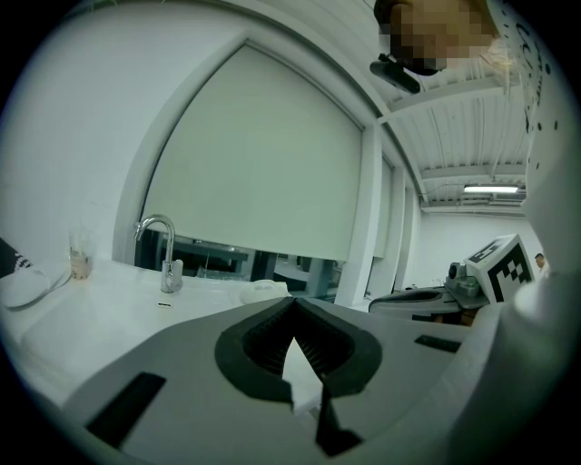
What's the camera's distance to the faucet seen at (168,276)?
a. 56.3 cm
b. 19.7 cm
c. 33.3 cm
c.
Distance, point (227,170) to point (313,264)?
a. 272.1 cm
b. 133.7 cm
b.
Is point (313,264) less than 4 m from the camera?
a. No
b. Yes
b.
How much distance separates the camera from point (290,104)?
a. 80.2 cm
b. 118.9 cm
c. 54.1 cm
a.
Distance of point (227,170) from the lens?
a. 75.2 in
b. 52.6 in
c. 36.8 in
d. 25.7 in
d.
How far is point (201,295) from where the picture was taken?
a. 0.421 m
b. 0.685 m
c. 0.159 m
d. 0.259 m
a.
